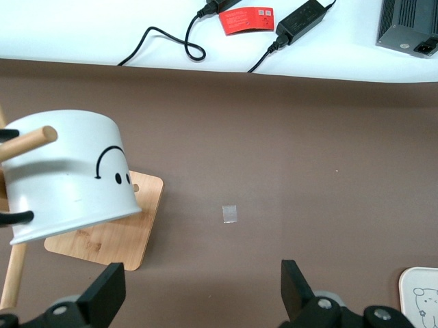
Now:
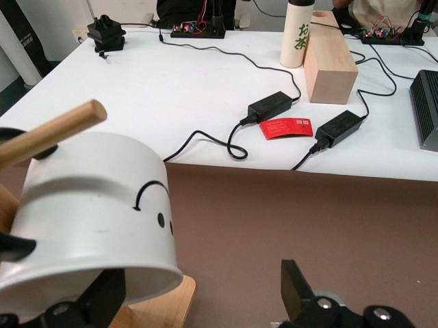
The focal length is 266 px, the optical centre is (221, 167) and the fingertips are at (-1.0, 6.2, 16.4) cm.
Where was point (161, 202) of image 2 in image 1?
[116, 164]
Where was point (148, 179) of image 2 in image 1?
[102, 149]
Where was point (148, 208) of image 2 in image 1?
[107, 174]
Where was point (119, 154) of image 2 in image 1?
[74, 133]
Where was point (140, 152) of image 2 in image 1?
[91, 124]
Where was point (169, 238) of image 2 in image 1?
[127, 188]
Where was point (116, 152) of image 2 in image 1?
[70, 132]
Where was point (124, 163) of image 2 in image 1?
[80, 141]
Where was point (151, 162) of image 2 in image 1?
[103, 132]
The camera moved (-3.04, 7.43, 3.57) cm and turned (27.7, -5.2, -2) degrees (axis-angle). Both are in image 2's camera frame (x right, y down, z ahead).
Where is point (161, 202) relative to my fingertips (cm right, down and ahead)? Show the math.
Match in image 1: (116, 164)
Lens distortion: small
Corrected for the turn = (116, 164) rotated by (-27.7, 5.2, 2) degrees = (131, 297)
Parallax in y = 297 - 202 = 95 px
Pixels from centre = 297 - 167 = 130 px
Depth = (focal length × move down - pixels from centre × move ahead) / parallax = (266 × 7.43 - 130 × 3.57) / 95 = (1976.38 - 464.1) / 95 = 1512.28 / 95 = 15.9 cm
Right of the camera = (x - centre x) × depth / focal length = (161 - 221) × 15.9 / 266 = -3.6 cm
Down from the camera = (y - centre y) × depth / focal length = (202 - 167) × 15.9 / 266 = 2.1 cm
Offset = (right, down, depth) - fingertips = (-3.6, 2.1, 15.9) - (-1.0, 6.2, 16.4) = (-2.6, -4.1, -0.5) cm
Is that point where the fingertips would close? no
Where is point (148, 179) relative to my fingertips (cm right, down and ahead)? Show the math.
Match in image 1: (102, 149)
Lens distortion: small
Corrected for the turn = (102, 149) rotated by (-27.7, 5.2, 2) degrees = (120, 278)
Parallax in y = 278 - 179 = 99 px
Pixels from centre = 278 - 167 = 111 px
Depth = (focal length × move down - pixels from centre × move ahead) / parallax = (266 × 7.43 - 111 × 3.57) / 99 = (1976.38 - 396.27) / 99 = 1580.11 / 99 = 16.0 cm
Right of the camera = (x - centre x) × depth / focal length = (148 - 221) × 16.0 / 266 = -4.4 cm
Down from the camera = (y - centre y) × depth / focal length = (179 - 167) × 16.0 / 266 = 0.7 cm
Offset = (right, down, depth) - fingertips = (-4.4, 0.7, 16.0) - (-1.0, 6.2, 16.4) = (-3.4, -5.5, -0.4) cm
Is that point where the fingertips would close? no
